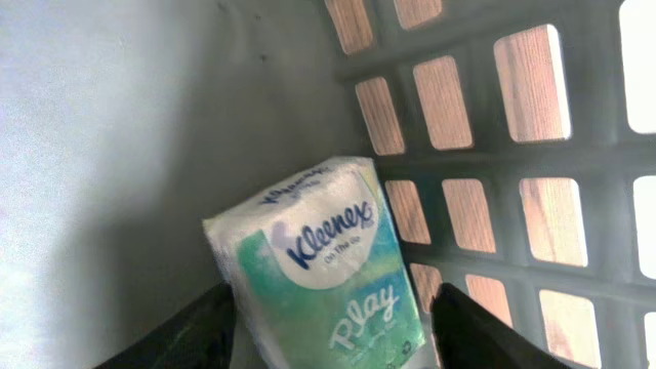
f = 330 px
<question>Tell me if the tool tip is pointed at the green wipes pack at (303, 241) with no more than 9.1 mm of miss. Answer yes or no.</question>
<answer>no</answer>
